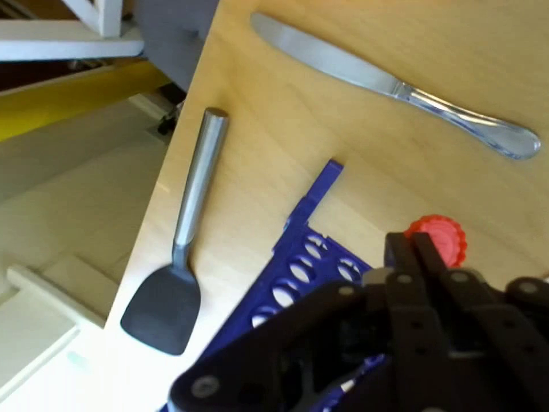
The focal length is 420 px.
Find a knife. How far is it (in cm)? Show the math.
Location: (508, 138)
Opposite edges: (254, 28), (537, 151)
Size in the image = √((537 − 254)² + (151 − 28)²) = 309 px
True size ≈ 24.5 cm
Distance from the camera = focal length × true size ÷ size in the image = 420 × 24.5 ÷ 309 = 33.3 cm
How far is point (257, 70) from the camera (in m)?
0.365
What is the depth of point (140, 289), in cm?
53.9
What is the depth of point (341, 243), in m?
0.434
